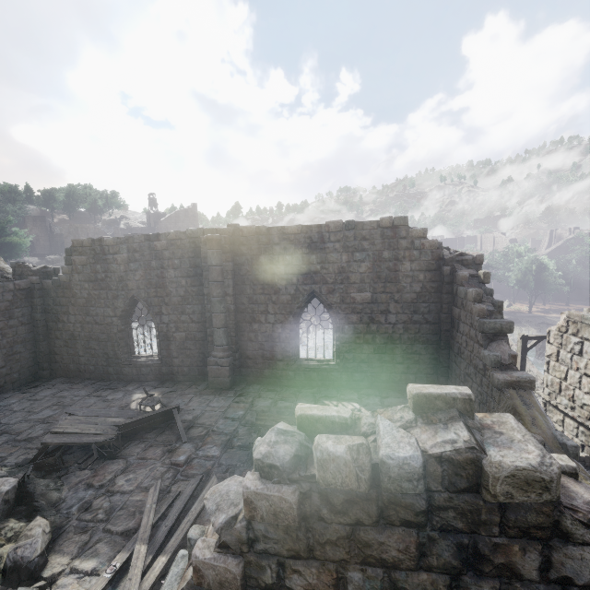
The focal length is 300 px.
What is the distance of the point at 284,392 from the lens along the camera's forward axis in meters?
12.4

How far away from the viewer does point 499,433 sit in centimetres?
269

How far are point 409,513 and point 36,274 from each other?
18059 millimetres

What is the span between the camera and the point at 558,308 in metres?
46.1

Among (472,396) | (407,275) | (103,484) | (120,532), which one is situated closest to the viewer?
(472,396)

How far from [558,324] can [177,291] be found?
15.7m

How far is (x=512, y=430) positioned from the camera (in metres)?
2.72

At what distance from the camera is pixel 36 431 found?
10.3 meters

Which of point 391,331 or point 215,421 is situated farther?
point 391,331

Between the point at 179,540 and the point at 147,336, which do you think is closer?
the point at 179,540

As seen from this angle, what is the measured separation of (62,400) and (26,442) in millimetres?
3041

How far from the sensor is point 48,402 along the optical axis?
12383 mm

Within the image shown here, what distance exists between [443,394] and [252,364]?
11.1 meters

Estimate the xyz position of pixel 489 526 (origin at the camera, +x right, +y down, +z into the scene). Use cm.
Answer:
(166, 198, 252)

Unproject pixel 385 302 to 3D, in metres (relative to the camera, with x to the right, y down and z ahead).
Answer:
(3.63, 0.31, 11.80)

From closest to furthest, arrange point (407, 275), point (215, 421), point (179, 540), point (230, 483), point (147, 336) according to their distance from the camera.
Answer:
point (230, 483), point (179, 540), point (215, 421), point (407, 275), point (147, 336)

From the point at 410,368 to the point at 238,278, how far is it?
26.5 ft

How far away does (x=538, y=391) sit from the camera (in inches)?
497

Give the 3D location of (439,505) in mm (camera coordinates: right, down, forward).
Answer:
(1250, 1826, 2557)

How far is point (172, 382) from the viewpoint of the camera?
45.5ft

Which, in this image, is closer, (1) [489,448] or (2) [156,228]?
(1) [489,448]

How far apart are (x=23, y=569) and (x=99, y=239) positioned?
38.5 ft

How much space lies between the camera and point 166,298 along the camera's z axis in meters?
13.4
